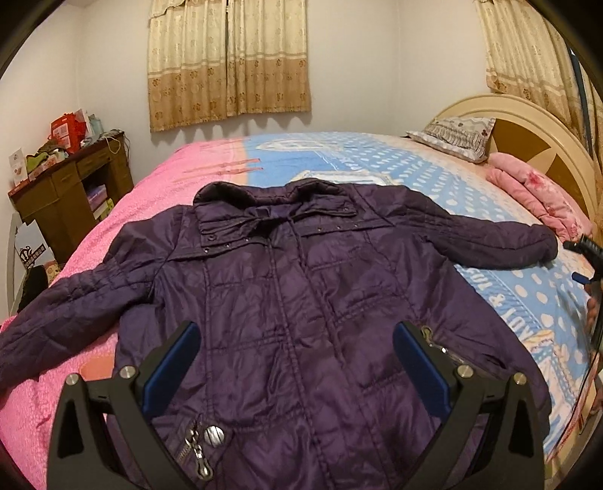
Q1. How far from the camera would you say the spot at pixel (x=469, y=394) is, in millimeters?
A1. 48 millimeters

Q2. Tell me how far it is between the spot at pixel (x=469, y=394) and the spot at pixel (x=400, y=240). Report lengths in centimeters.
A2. 25.4 centimeters

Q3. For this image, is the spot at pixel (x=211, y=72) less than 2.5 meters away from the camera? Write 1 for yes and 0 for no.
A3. 1

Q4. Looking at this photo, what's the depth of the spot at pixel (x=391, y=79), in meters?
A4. 1.582 meters

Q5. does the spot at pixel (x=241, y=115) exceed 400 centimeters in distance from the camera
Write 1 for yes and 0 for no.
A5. 0

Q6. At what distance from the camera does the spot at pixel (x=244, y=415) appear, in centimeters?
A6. 13.9 centimeters

